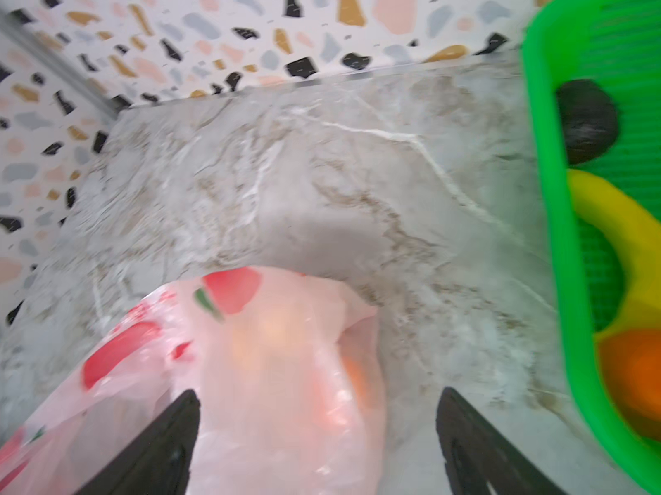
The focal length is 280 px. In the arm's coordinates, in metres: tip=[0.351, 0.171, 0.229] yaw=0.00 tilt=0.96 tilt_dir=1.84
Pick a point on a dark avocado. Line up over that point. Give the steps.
Dark avocado: pixel (588, 110)
Where the gripper would land: (392, 390)
Error right in the image ≈ 0.200 m
Error up in the image ≈ 0.206 m
Image right, in the arm's axes = (cos(yaw), sin(yaw)) = (cos(0.00), sin(0.00)) = (1.000, 0.000)
Image up, in the arm's axes = (-sin(yaw), cos(yaw)) = (0.000, 1.000)
Move = error right × image right + error up × image up = 0.200 × (1.000, 0.000) + 0.206 × (0.000, 1.000) = (0.200, 0.206) m
New position = tip + move = (0.351, 0.171) + (0.200, 0.206) = (0.551, 0.377) m
Distance to move = √(0.200² + 0.206²) = 0.287 m
Already lined up (within 0.02 m)? 0.287 ≥ 0.02, so no
